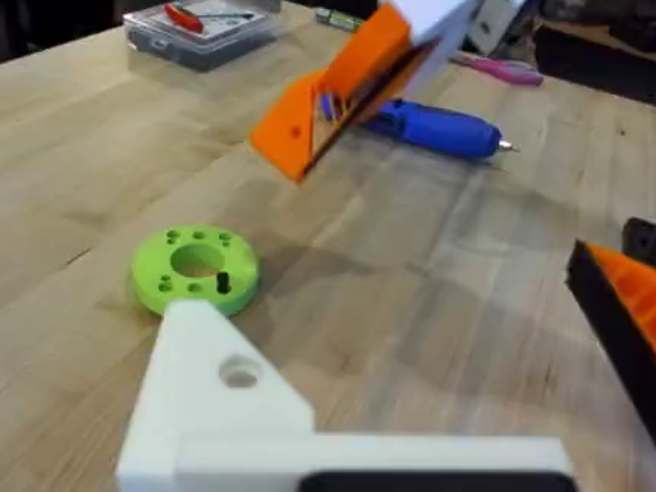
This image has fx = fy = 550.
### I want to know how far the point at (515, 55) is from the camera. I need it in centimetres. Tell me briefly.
Somewhere near 139.4 cm.

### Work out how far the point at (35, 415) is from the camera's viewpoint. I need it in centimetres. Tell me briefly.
The point at (35, 415) sits about 30.3 cm away.

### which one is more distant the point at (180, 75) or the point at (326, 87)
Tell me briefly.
It would be the point at (180, 75).

